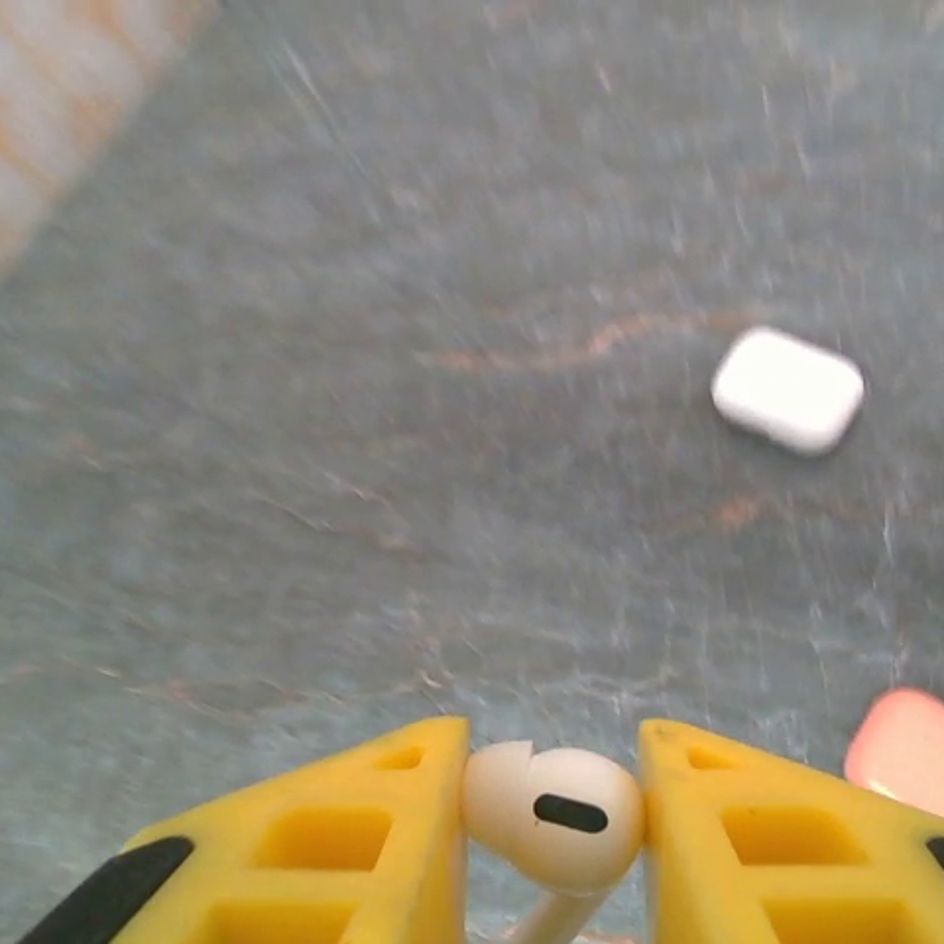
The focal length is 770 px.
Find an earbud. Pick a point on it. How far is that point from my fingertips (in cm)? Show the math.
Where the fingertips would meet: pixel (559, 754), depth ≈ 9.3 cm
Earbud: pixel (559, 815), depth ≈ 8.1 cm
Forward = object depth − fingertip depth = 8.1 − 9.3 = -1.2 cm
Right of the fingertips ≈ 0.0 cm
Down from the fingertips ≈ 0.2 cm
Straight-line distance = √(forward² + right² + down²) = √((-1.2)² + 0.0² + 0.2²) = 1.2 cm
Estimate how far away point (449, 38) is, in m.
0.527
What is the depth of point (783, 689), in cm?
29.4
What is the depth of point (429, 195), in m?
0.462
